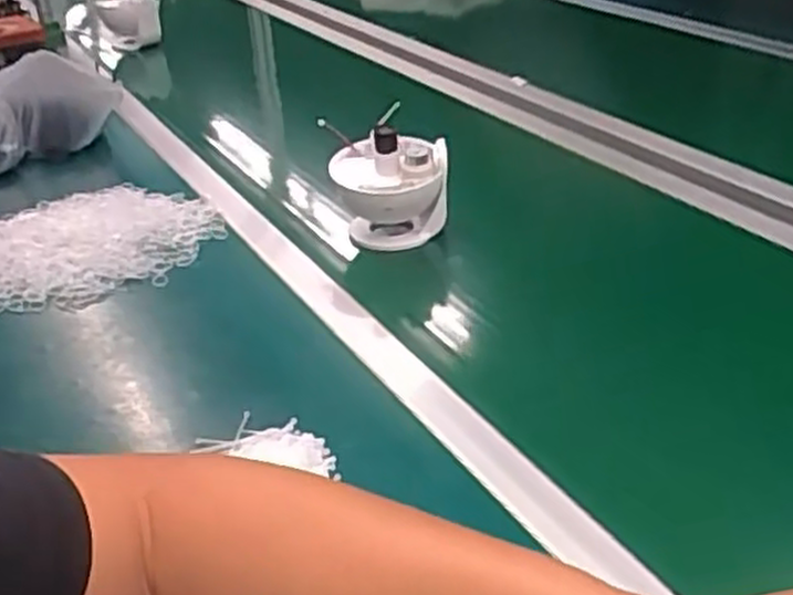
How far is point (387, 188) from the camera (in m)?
0.863
